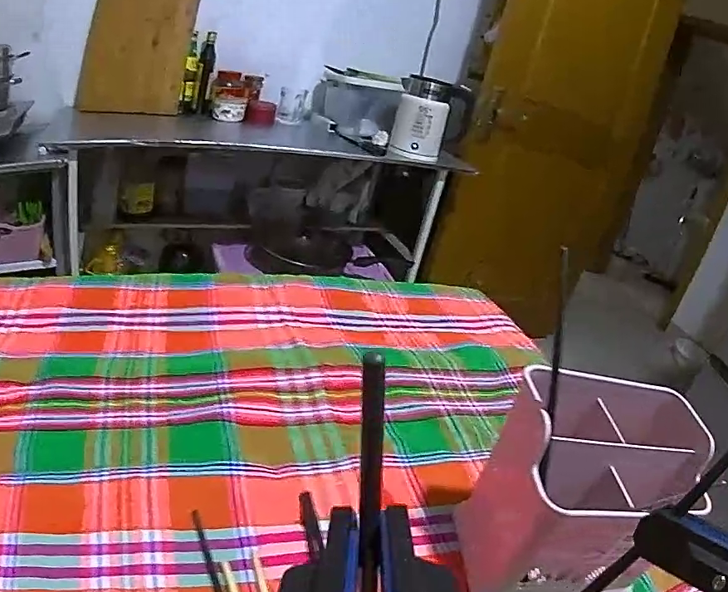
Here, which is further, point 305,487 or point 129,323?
point 129,323

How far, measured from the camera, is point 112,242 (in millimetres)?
1466

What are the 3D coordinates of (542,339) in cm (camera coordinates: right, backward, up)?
(80.9, -222.4, -17.8)

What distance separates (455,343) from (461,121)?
100.0 cm

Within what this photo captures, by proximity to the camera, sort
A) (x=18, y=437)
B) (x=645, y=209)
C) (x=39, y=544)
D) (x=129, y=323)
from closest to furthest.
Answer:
1. (x=39, y=544)
2. (x=18, y=437)
3. (x=129, y=323)
4. (x=645, y=209)

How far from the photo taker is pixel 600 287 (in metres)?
3.100

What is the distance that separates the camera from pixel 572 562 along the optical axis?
10.84 inches

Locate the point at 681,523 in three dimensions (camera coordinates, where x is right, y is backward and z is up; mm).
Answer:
(110, -138, -73)

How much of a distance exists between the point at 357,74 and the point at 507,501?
1432 mm

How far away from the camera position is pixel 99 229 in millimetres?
1386

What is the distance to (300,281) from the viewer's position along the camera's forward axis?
0.642m

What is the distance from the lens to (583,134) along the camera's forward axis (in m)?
1.699

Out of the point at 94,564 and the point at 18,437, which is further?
the point at 18,437

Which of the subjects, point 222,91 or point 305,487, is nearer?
point 305,487

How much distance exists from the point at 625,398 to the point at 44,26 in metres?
1.661

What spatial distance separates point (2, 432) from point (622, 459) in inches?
17.83

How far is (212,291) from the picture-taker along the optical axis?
0.584m

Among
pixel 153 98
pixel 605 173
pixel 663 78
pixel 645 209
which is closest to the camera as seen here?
pixel 153 98

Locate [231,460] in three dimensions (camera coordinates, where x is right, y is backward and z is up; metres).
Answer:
(-0.098, -0.353, -0.118)

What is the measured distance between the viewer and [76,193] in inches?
42.64

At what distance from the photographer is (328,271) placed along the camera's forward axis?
1.492m

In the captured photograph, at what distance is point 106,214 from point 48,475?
1.271m

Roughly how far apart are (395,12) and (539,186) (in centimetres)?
79.7
